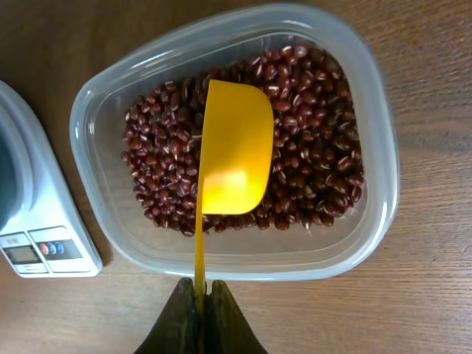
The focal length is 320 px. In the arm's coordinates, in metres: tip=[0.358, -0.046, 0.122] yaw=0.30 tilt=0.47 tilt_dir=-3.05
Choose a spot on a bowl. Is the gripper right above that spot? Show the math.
Bowl: pixel (299, 253)
Where the gripper would land: (288, 187)
Gap right in the picture ≈ 0.005 m
Gap up in the picture ≈ -0.058 m
Picture right, in the arm's axes = (cos(yaw), sin(yaw)) = (cos(0.30), sin(0.30)) = (0.955, 0.296)
Picture up, in the arm's axes = (-sin(yaw), cos(yaw)) = (-0.296, 0.955)
Move = gap right · picture right + gap up · picture up = 0.005 · (0.955, 0.296) + (-0.058) · (-0.296, 0.955) = (0.022, -0.054) m
Target = tip + move = (0.358, -0.046) + (0.022, -0.054) = (0.380, -0.100) m
Distance to move = √(0.022² + (-0.054)²) = 0.058 m
Lined up (within 0.02 m)? 0.058 ≥ 0.02, so no
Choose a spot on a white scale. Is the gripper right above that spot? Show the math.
White scale: pixel (44, 241)
Where the gripper would land: (288, 187)
Gap right in the picture ≈ -0.250 m
Gap up in the picture ≈ -0.110 m
Picture right, in the arm's axes = (cos(yaw), sin(yaw)) = (cos(0.30), sin(0.30)) = (0.955, 0.296)
Picture up, in the arm's axes = (-sin(yaw), cos(yaw)) = (-0.296, 0.955)
Move = gap right · picture right + gap up · picture up = -0.250 · (0.955, 0.296) + (-0.110) · (-0.296, 0.955) = (-0.206, -0.179) m
Target = tip + move = (0.358, -0.046) + (-0.206, -0.179) = (0.152, -0.225) m
Distance to move = √((-0.206)² + (-0.179)²) = 0.273 m
Lined up (within 0.02 m)? 0.273 ≥ 0.02, so no
